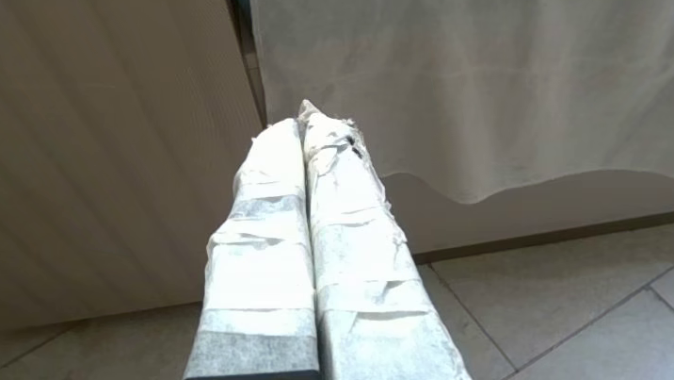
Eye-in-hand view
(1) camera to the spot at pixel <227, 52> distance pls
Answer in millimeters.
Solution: Roughly 388 millimeters.
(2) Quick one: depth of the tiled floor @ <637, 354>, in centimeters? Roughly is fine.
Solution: 70 centimeters.
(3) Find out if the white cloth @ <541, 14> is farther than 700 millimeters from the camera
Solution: No
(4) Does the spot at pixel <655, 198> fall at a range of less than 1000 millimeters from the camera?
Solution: Yes
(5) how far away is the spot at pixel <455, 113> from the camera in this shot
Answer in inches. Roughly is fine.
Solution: 19 inches, roughly.
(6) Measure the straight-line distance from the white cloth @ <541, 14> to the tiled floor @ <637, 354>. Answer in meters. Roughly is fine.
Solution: Best guess: 0.45 meters.
